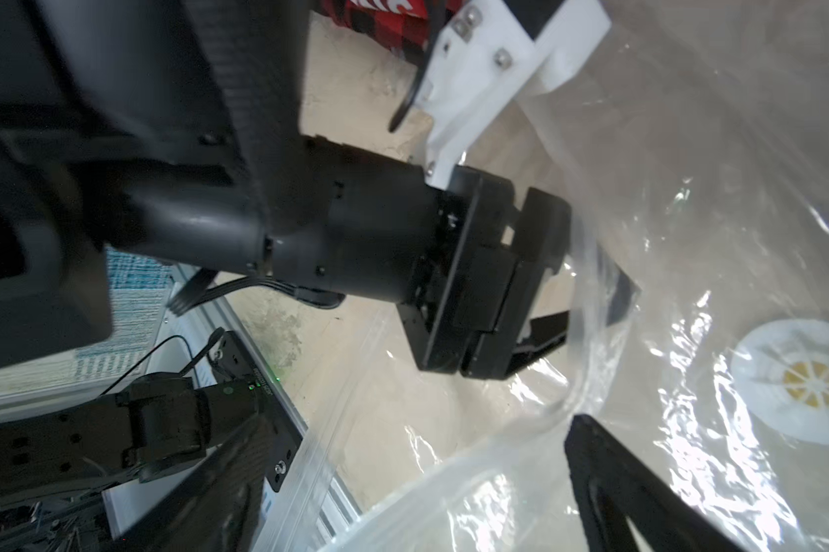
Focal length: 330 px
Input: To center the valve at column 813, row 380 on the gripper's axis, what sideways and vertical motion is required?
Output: Right: 19.5 centimeters; down: 3.9 centimeters
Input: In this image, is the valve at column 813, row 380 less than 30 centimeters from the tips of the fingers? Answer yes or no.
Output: Yes
